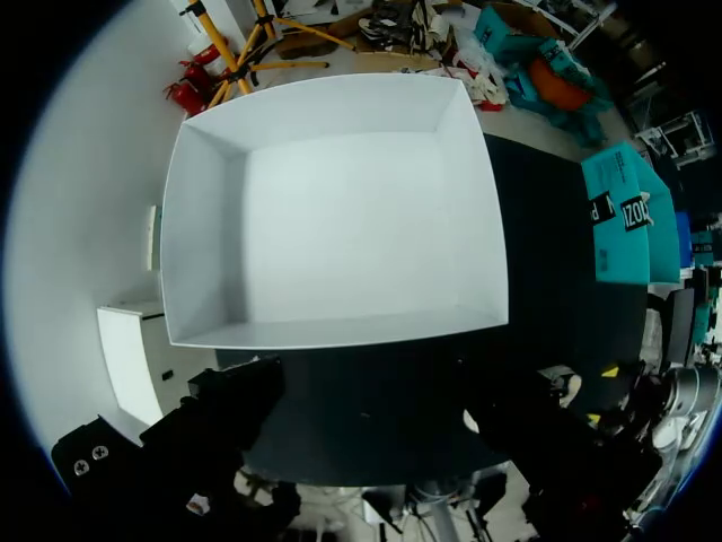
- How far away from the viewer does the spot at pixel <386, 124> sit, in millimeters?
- 317 millimeters
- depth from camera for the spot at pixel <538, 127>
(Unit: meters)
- 1.105 meters
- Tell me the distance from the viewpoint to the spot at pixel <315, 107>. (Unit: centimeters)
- 25.6 centimeters
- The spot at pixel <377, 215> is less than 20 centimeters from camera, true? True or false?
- false
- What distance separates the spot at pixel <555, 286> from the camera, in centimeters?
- 34.5 centimeters
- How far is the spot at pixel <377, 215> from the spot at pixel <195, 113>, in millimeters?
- 1312 millimeters
